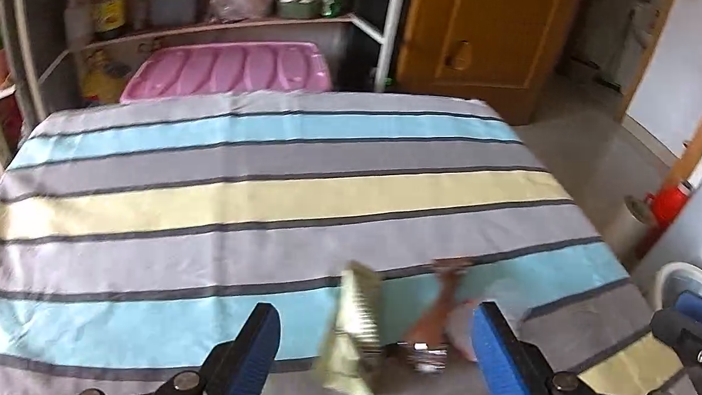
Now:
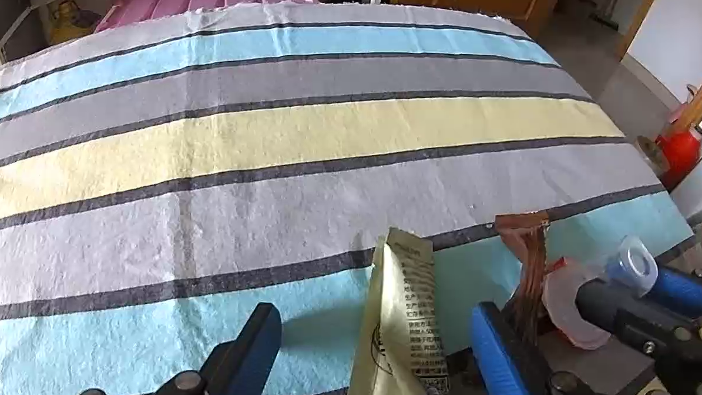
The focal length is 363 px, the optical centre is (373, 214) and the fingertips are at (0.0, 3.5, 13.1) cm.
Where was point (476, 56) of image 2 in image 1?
[444, 138]
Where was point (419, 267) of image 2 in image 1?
[368, 288]
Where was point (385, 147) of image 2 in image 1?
[361, 211]
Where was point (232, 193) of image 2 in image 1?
[253, 235]
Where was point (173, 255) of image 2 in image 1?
[214, 270]
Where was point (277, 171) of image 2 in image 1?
[283, 224]
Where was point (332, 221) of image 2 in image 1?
[317, 258]
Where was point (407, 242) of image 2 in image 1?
[364, 272]
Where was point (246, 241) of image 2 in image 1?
[261, 266]
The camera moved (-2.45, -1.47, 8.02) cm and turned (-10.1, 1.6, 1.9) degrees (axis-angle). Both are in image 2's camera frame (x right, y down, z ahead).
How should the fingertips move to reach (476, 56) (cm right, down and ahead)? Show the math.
Same point in image 1: (444, 138)
Lens distortion: too large to triangulate
Depth ≈ 27.1 cm
Right of the camera ≈ 8.5 cm
Down from the camera ≈ -13.0 cm
Offset = (right, down, depth) - fingertips = (8.5, -13.0, 27.1) - (0.0, 3.5, 13.1) = (8.5, -16.5, 14.0) cm
Between the fingers? no
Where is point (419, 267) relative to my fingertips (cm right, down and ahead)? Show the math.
Same point in image 1: (368, 288)
Lens distortion: small
Corrected for the turn = (368, 288) rotated by (10.1, -1.6, -1.9) degrees = (359, 223)
Shift in x = 359 - 419 = -60 px
Pixels from centre = 359 - 373 = -14 px
Depth = (focal length × move right - pixels from centre × move ahead) / shift = (363 × (-2.45) - (-14) × 8.02) / (-60) = (-889.35 - (-112.28)) / (-60) = -777.07 / (-60) = 13.0 cm
Right of the camera = (x - centre x) × depth / focal length = (419 - 373) × 13.0 / 363 = 1.6 cm
Down from the camera = (y - centre y) × depth / focal length = (267 - 214) × 13.0 / 363 = 1.9 cm
Offset = (right, down, depth) - fingertips = (1.6, 1.9, 13.0) - (0.0, 3.5, 13.1) = (1.6, -1.6, -0.1) cm
Between the fingers? maybe
